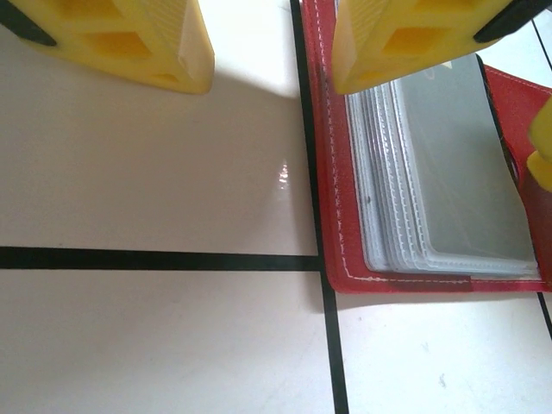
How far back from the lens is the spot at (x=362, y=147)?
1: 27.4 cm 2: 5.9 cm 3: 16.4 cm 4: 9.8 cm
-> 4
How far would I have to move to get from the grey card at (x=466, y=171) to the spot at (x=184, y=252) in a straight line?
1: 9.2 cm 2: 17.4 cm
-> 1
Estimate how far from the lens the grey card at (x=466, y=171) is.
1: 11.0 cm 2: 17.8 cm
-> 1
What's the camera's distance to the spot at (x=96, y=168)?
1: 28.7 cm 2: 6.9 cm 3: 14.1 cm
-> 2
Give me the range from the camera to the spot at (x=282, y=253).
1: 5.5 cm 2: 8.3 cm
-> 2
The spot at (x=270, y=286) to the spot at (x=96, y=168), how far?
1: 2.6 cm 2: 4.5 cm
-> 2
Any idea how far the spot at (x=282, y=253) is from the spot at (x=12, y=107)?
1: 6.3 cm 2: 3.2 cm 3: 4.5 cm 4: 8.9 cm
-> 1
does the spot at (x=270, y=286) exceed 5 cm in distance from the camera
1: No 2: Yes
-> 2
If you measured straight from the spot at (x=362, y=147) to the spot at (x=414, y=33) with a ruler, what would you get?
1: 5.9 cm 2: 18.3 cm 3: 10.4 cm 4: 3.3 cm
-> 4
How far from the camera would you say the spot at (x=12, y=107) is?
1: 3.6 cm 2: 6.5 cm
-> 2
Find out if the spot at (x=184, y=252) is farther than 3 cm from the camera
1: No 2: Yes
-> 2
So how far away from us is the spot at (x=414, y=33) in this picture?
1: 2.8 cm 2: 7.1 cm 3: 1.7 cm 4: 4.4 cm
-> 2
